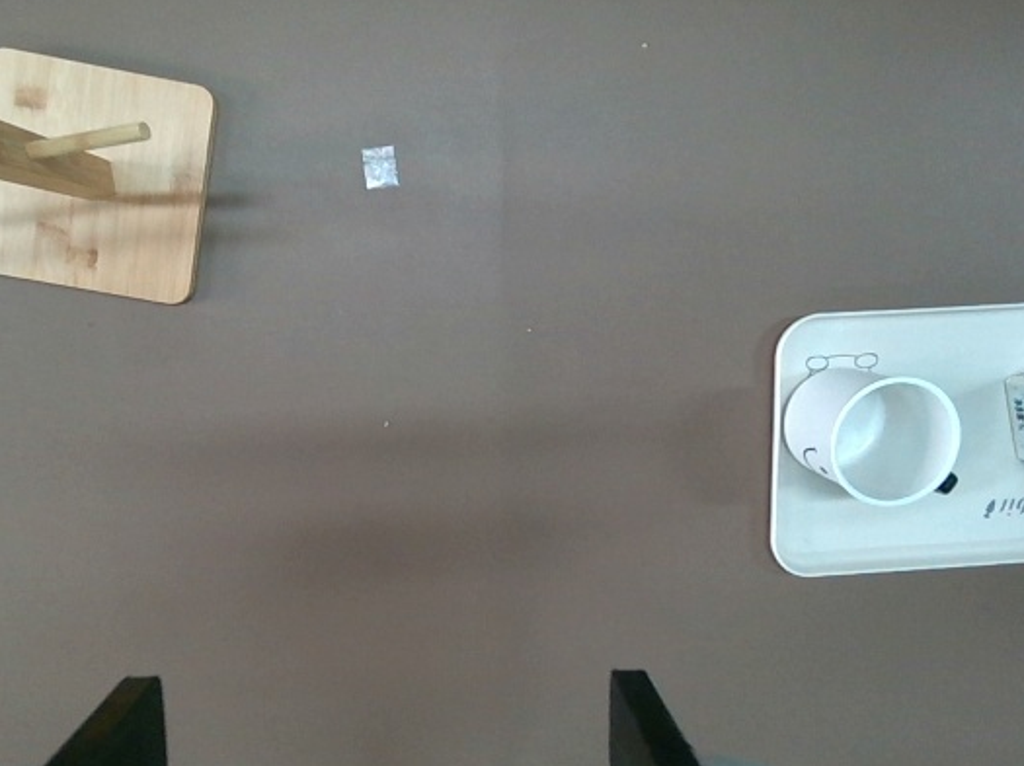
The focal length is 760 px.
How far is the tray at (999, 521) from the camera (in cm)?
64.8
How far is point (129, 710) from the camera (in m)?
0.134
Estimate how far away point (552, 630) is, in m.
0.633
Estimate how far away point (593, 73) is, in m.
0.561
